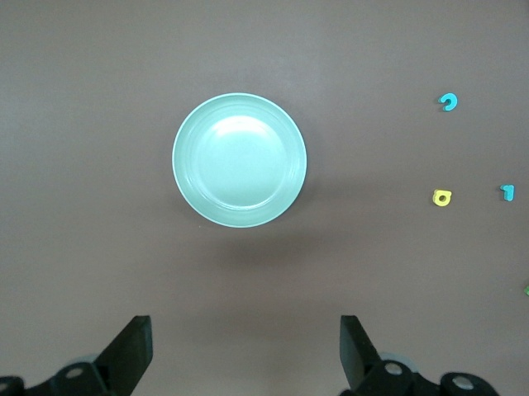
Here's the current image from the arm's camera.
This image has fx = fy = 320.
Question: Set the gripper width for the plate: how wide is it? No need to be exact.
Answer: 8 inches

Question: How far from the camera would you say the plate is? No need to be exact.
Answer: 19 inches

